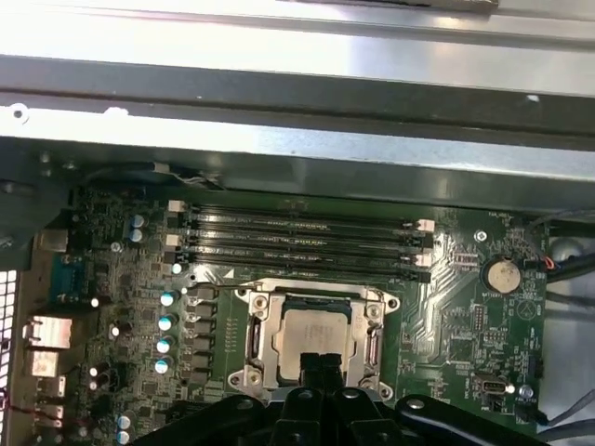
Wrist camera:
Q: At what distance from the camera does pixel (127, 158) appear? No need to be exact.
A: 17 cm
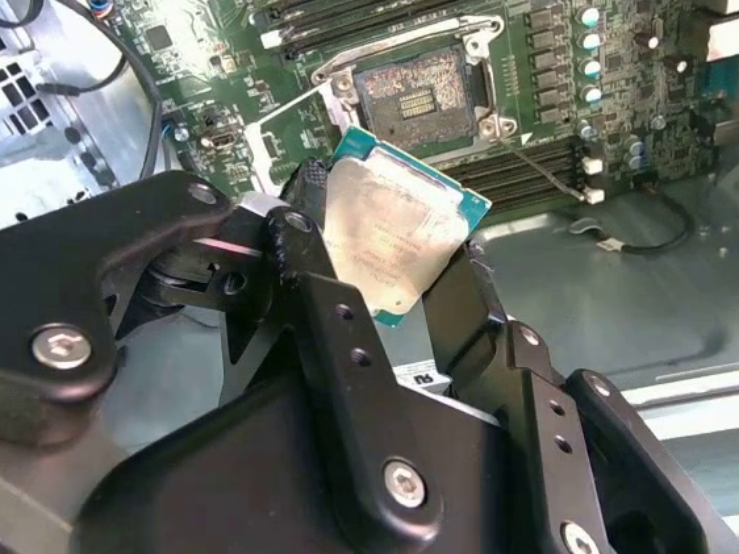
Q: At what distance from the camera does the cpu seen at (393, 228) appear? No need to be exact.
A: 14 cm
